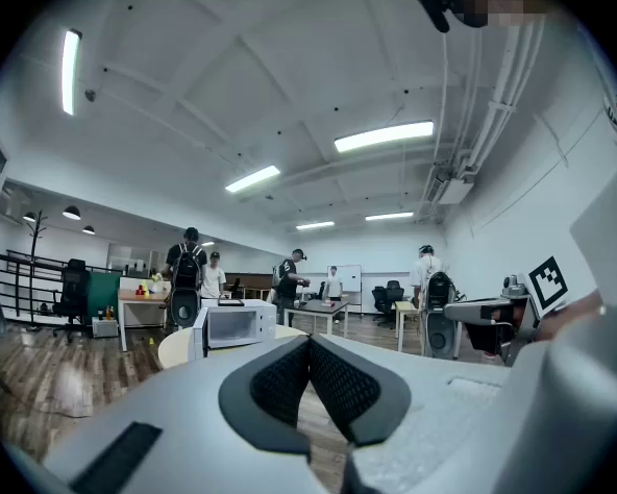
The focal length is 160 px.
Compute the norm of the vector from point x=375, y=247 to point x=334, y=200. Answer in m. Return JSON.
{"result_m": 2.22}
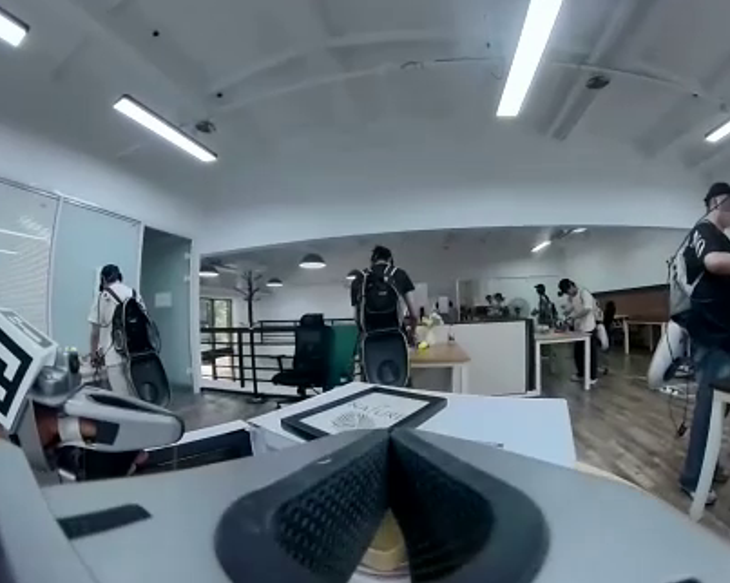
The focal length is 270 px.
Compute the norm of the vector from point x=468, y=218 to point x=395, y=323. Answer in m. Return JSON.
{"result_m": 2.07}
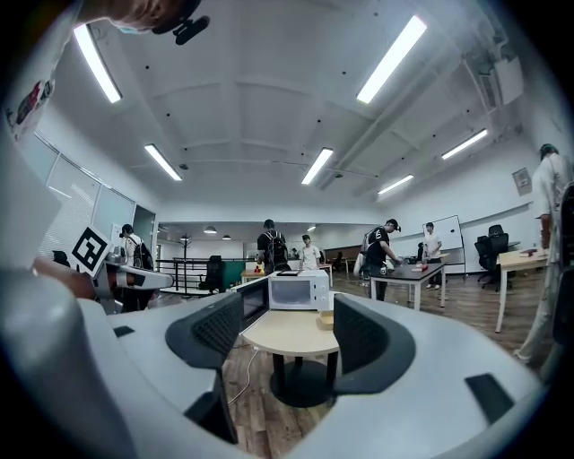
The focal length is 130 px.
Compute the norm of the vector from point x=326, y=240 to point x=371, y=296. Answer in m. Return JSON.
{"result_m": 4.48}
